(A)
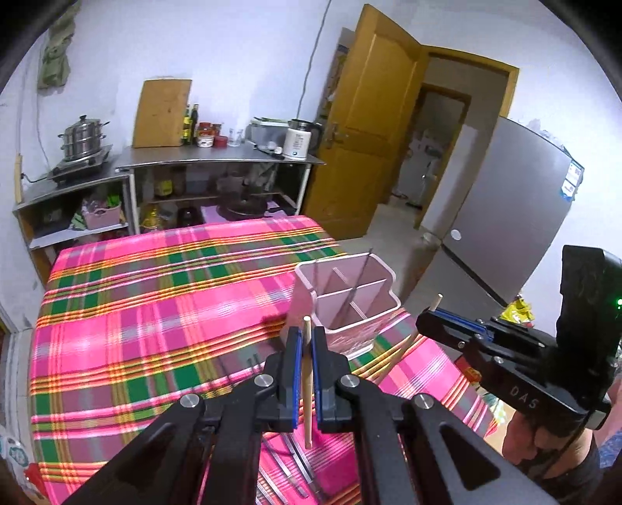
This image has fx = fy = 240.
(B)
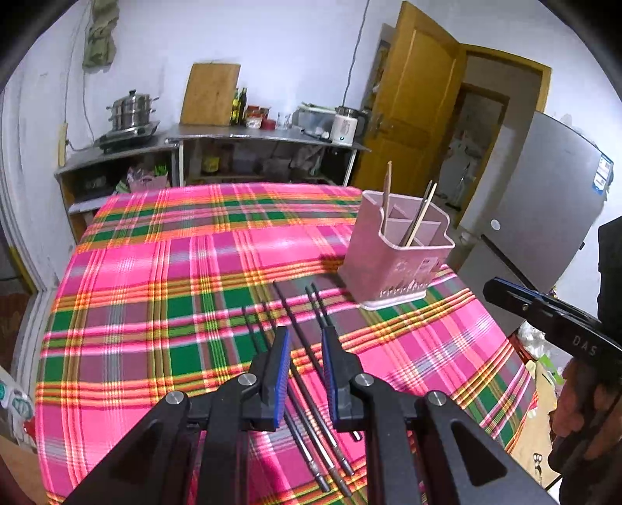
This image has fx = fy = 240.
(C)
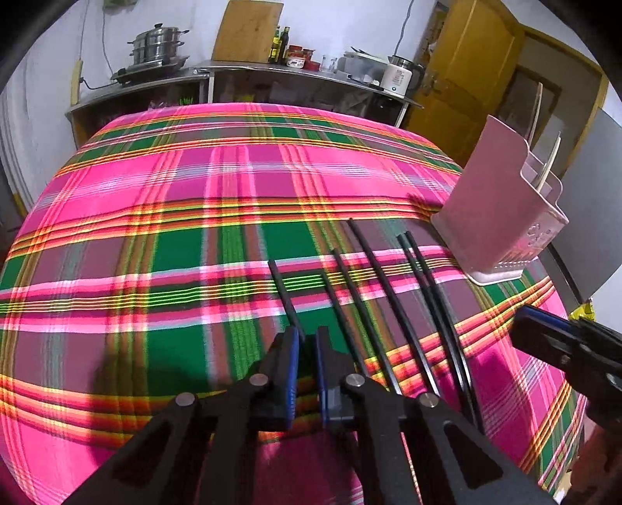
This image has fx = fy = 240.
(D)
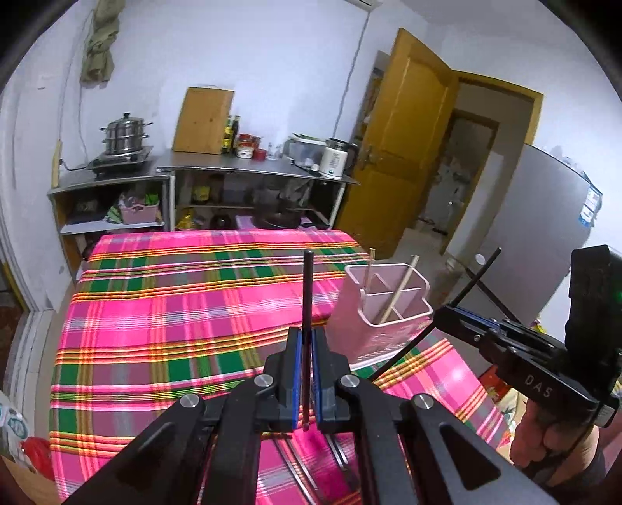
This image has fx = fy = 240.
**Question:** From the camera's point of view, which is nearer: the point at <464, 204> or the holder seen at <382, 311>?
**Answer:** the holder seen at <382, 311>

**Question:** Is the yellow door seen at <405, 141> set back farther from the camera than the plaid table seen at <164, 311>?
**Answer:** yep

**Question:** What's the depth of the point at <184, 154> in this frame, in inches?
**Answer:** 46.1 inches

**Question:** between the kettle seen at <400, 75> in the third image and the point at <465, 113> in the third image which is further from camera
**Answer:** the point at <465, 113> in the third image

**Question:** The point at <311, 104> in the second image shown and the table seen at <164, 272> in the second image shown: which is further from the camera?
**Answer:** the point at <311, 104> in the second image shown

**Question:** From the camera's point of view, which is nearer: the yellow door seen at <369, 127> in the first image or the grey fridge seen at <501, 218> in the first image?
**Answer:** the grey fridge

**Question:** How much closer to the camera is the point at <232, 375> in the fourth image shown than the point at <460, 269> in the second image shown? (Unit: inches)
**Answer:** 33.2 inches

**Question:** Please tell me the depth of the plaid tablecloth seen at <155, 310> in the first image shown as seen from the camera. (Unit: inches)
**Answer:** 13.7 inches

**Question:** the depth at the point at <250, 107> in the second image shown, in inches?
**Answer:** 49.6 inches

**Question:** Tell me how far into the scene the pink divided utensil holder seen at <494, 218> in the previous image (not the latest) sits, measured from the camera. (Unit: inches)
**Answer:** 6.4 inches

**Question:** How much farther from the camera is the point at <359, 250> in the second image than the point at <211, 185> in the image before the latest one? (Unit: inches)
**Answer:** 5.8 inches

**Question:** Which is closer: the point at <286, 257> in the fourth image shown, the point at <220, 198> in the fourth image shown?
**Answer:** the point at <286, 257> in the fourth image shown

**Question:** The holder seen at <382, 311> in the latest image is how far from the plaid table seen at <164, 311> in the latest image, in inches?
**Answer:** 14.6 inches

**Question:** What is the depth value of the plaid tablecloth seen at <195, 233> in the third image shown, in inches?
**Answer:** 6.1 inches

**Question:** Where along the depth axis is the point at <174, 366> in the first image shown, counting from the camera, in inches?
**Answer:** 11.3 inches

